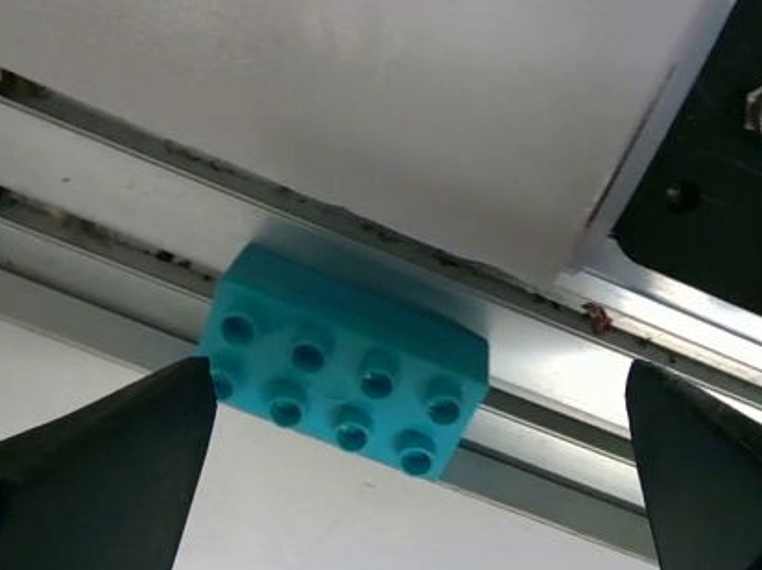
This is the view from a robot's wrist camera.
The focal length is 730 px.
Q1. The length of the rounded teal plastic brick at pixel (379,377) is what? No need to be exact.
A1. 61 mm

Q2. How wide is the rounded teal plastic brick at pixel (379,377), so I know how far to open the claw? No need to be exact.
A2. 35 mm

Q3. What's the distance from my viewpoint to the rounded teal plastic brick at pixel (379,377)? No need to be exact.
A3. 160 mm

